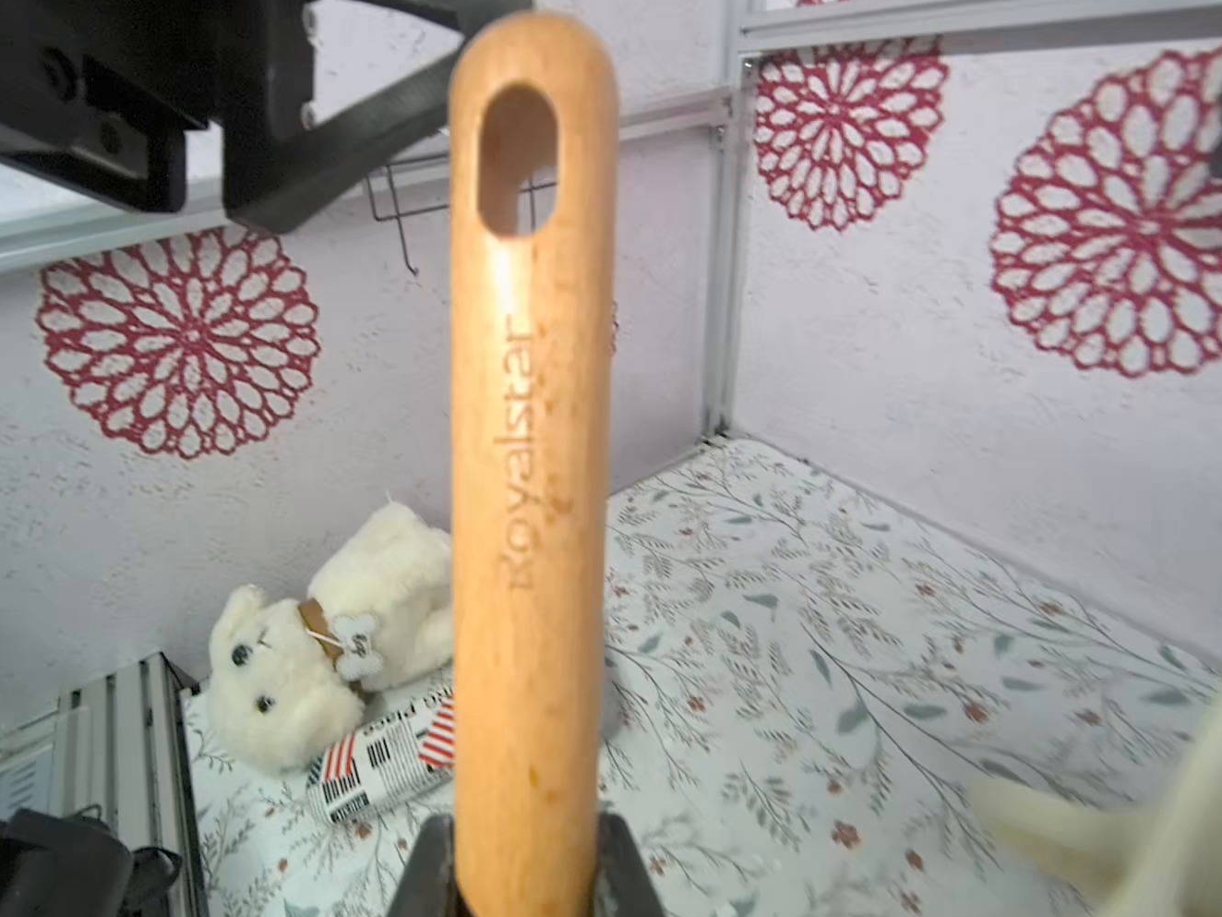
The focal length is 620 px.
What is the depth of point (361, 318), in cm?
59.5
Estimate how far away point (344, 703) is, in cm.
48.8
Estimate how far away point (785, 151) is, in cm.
67.8
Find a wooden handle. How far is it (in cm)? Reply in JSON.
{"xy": [533, 87], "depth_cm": 6.6}
